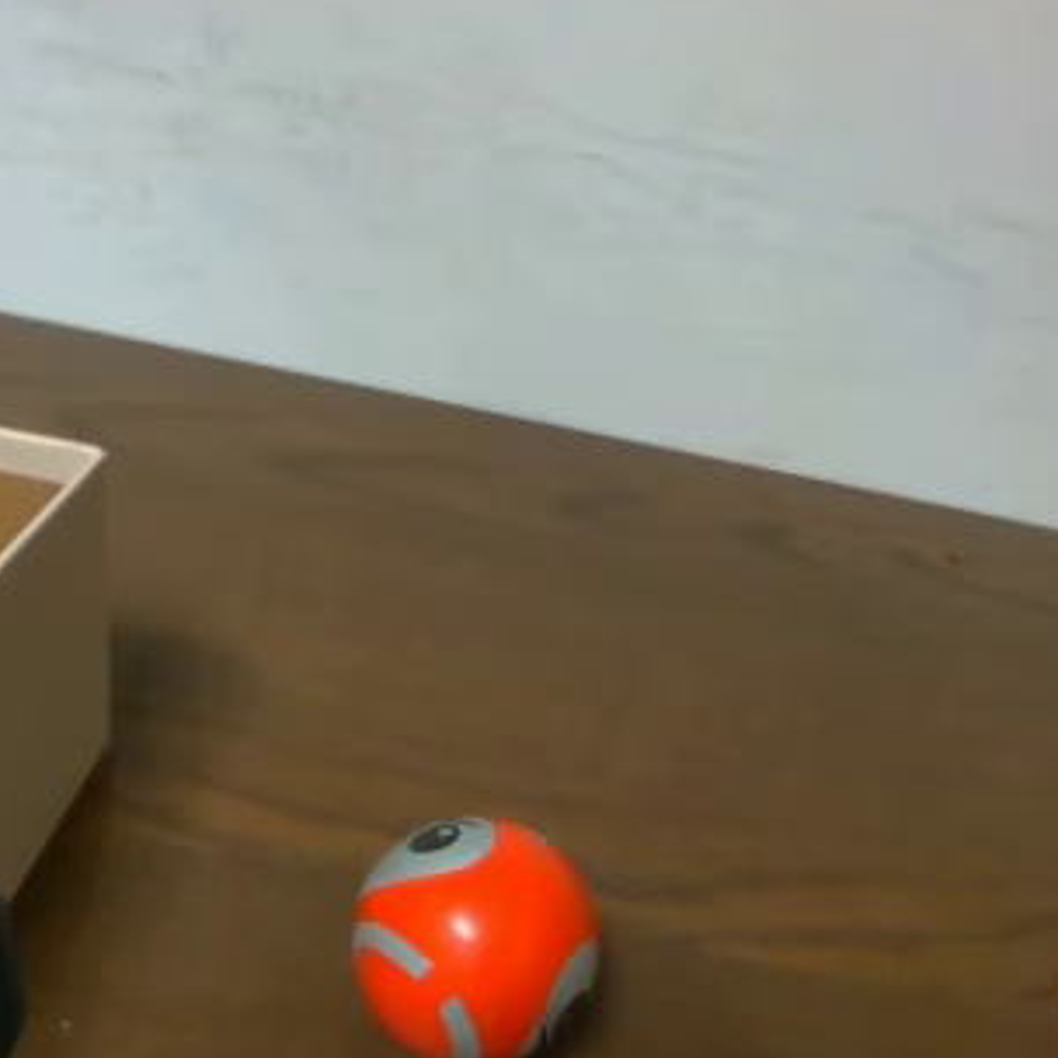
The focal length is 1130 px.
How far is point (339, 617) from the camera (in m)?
0.43
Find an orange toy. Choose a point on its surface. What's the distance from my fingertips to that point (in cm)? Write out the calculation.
Where the fingertips would meet: pixel (533, 991), depth ≈ 9.5 cm
Orange toy: pixel (471, 927), depth ≈ 24.7 cm
Forward = object depth − fingertip depth = 24.7 − 9.5 = 15.2 cm
Right of the fingertips ≈ -1.4 cm
Down from the fingertips ≈ 4.2 cm
Distance = √(forward² + right² + down²) = √(15.2² + (-1.4)² + 4.2²) = 15.8 cm
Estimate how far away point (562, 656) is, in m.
0.43
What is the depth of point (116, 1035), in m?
0.27
